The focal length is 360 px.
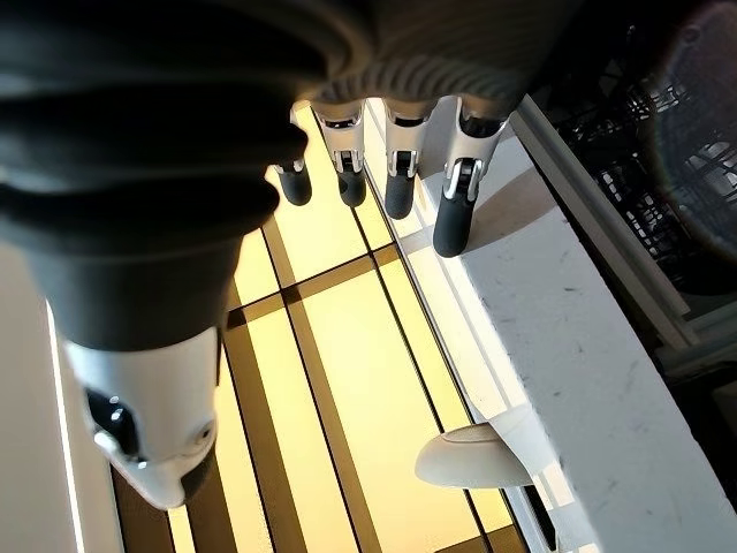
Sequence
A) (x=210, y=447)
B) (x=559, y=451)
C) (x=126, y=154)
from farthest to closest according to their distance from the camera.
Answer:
(x=559, y=451) > (x=210, y=447) > (x=126, y=154)

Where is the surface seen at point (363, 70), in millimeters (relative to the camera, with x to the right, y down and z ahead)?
(2, -41, 67)

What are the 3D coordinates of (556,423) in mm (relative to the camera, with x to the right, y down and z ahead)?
(60, 38, 108)

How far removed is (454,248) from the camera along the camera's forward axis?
0.124m

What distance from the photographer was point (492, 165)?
135mm

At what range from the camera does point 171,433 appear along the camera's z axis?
6.8cm

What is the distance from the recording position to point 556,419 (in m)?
0.109

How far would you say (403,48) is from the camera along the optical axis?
0.210ft

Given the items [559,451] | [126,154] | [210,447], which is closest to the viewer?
[126,154]

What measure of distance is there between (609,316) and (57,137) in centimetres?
13.7

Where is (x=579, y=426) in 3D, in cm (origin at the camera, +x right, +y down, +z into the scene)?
(6.6, 3.8, 10.7)

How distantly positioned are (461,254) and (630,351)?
5.8 centimetres

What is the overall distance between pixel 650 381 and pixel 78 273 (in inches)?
5.56

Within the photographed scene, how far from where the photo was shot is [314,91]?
6.5cm

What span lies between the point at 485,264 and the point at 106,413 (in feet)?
0.356

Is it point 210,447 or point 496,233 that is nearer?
point 210,447

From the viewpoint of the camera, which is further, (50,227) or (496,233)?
(496,233)

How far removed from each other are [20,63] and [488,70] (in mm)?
77

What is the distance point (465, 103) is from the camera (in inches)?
3.76

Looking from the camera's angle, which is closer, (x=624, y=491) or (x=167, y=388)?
(x=167, y=388)

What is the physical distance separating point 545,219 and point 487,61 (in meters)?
0.073

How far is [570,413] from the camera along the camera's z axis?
4.28 inches

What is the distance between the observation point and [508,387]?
4.90 inches
